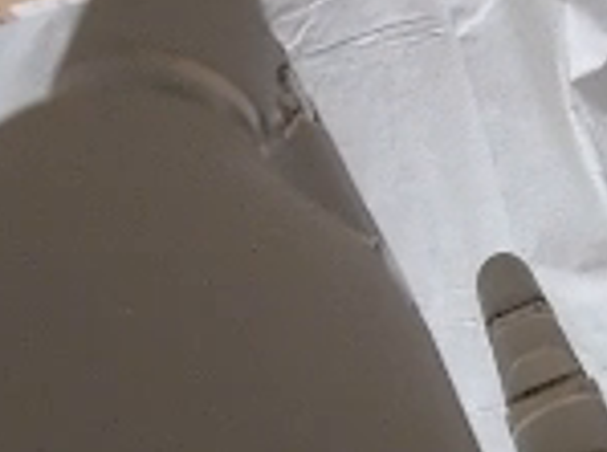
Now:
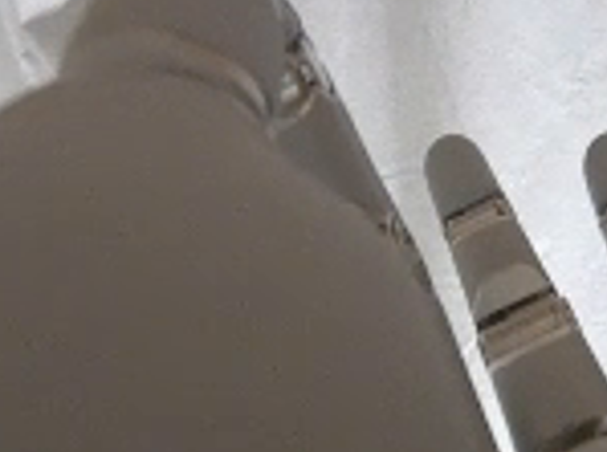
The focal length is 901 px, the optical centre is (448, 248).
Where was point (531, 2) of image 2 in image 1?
out of view
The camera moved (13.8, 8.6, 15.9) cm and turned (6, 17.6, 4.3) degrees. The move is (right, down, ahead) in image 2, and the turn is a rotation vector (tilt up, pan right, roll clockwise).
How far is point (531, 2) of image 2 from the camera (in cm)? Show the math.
In image 1: out of view, so can't triangulate
Estimated depth ≈ 55.9 cm
